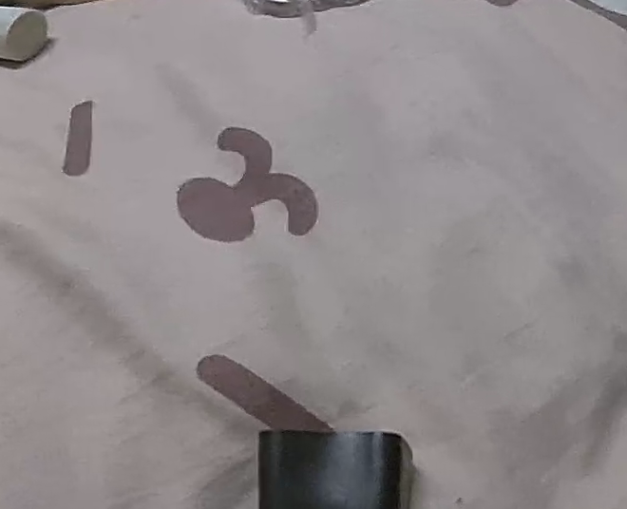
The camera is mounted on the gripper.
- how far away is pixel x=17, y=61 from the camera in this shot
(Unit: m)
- approximately 0.188 m
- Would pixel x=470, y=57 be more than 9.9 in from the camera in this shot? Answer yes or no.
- no
